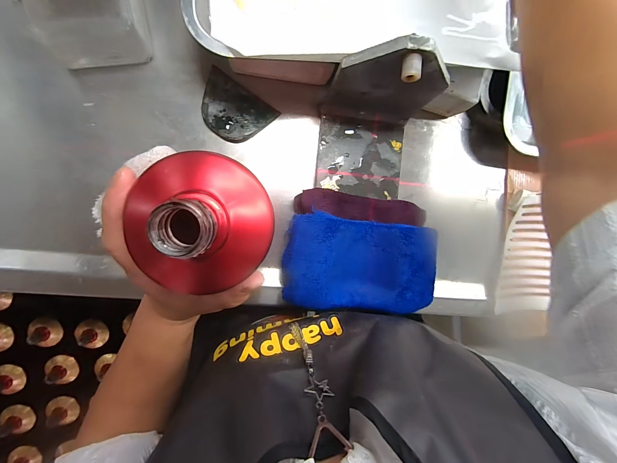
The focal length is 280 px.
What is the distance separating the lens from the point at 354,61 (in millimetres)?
234

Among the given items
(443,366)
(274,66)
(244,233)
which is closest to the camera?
(244,233)

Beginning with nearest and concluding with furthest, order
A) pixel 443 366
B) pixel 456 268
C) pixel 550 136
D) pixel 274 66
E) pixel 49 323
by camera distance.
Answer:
pixel 443 366 < pixel 550 136 < pixel 274 66 < pixel 456 268 < pixel 49 323

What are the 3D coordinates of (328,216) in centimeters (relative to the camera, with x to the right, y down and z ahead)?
(2.0, -1.5, 28.5)

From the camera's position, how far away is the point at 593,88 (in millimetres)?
199

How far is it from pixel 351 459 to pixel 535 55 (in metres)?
0.32

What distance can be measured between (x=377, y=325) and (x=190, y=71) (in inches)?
12.56

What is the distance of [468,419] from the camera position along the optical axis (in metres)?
0.17

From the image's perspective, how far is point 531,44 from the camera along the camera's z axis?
0.23 m

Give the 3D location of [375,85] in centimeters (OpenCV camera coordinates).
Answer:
(6.2, -13.3, 25.9)

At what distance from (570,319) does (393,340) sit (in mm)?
111

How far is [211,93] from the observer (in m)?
0.30

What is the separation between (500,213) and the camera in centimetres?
37.0

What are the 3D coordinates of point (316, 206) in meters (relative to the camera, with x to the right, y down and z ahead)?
(0.008, -0.025, 0.292)

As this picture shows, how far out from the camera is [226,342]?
278 mm

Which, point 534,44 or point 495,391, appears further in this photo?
point 534,44

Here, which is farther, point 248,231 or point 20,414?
point 20,414

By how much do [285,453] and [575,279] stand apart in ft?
0.70

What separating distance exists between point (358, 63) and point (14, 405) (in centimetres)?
106.2

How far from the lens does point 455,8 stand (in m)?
0.30

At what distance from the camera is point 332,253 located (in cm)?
28.3

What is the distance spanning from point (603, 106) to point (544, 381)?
7.38 inches

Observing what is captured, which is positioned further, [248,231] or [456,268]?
[456,268]
